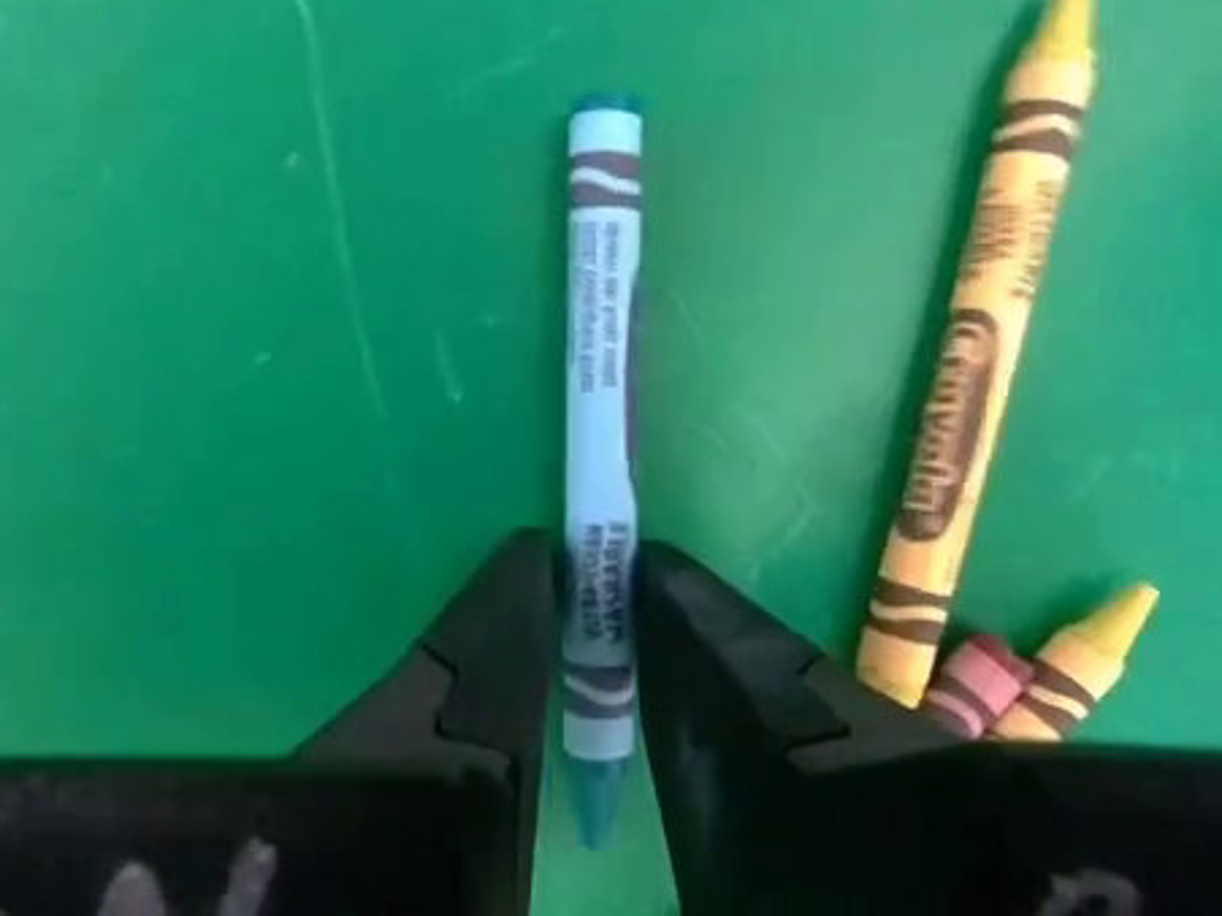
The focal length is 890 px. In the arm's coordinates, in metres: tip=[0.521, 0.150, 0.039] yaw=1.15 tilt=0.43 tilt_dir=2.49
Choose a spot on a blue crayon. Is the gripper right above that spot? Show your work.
Blue crayon: pixel (600, 348)
Going straight down, the gripper lands at: (580, 582)
Offset right in the picture ~ 0.000 m
Offset up in the picture ~ 0.029 m
Picture right, in the arm's axes = (cos(yaw), sin(yaw)) = (cos(1.15), sin(1.15)) = (0.408, 0.913)
Picture up, in the arm's axes = (-sin(yaw), cos(yaw)) = (-0.913, 0.408)
Move = offset right * picture right + offset up * picture up = 0.000 * (0.408, 0.913) + 0.029 * (-0.913, 0.408) = (-0.026, 0.012) m
Target = tip + move = (0.521, 0.150) + (-0.026, 0.012) = (0.495, 0.162) m
Distance to move = sqrt((-0.026)**2 + 0.012**2) = 0.029 m
Lined up (within 0.02 m)? 0.029 >= 0.02, so no
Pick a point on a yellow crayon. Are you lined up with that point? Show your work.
Yellow crayon: pixel (976, 348)
Going straight down, the gripper lands at: (580, 582)
Offset right in the picture ~ 0.046 m
Offset up in the picture ~ 0.029 m
Picture right, in the arm's axes = (cos(yaw), sin(yaw)) = (cos(1.15), sin(1.15)) = (0.408, 0.913)
Picture up, in the arm's axes = (-sin(yaw), cos(yaw)) = (-0.913, 0.408)
Move = offset right * picture right + offset up * picture up = 0.046 * (0.408, 0.913) + 0.029 * (-0.913, 0.408) = (-0.008, 0.054) m
Target = tip + move = (0.521, 0.150) + (-0.008, 0.054) = (0.513, 0.204) m
Distance to move = sqrt((-0.008)**2 + 0.054**2) = 0.055 m
Lined up (within 0.02 m)? 0.055 >= 0.02, so no
